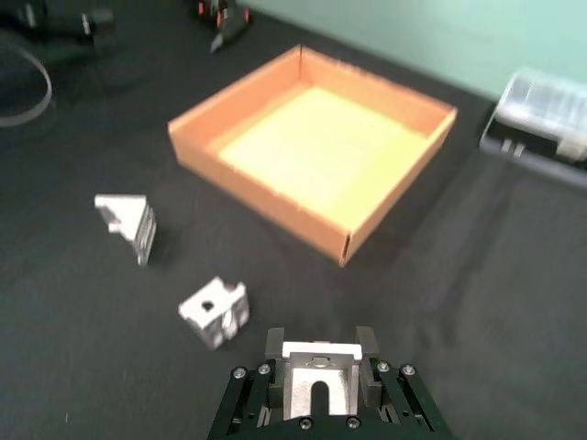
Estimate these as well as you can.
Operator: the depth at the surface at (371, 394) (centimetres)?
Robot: Approximately 13.6 centimetres.
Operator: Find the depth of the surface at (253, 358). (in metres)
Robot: Approximately 0.241 metres.
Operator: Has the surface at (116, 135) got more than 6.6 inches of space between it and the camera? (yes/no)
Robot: Yes.
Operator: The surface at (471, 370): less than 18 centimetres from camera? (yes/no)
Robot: No.
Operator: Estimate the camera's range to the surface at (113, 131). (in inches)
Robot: Approximately 15.2 inches.
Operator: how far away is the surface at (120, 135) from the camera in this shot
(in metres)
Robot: Approximately 0.382 metres.
